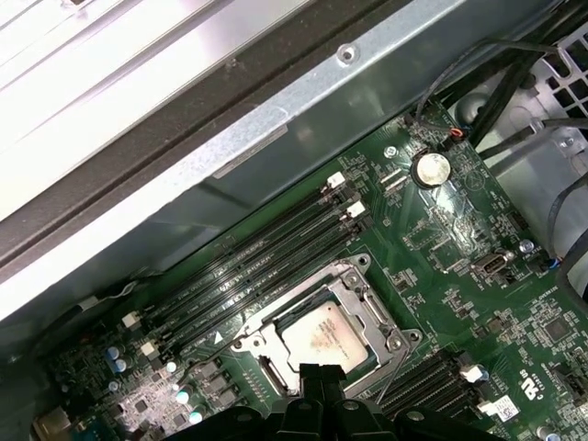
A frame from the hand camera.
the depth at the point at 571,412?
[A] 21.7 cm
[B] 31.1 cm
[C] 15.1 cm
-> A
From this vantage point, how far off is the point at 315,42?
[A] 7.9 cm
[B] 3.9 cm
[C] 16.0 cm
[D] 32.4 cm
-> A
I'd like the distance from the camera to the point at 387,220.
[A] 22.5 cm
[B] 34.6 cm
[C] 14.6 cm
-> A
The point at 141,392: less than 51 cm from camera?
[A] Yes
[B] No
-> A
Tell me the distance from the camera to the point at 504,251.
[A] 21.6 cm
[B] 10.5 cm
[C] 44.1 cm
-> A
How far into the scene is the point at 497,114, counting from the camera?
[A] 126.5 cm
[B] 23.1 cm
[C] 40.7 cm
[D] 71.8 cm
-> B
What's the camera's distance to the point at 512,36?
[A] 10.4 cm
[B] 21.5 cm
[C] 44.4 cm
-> B
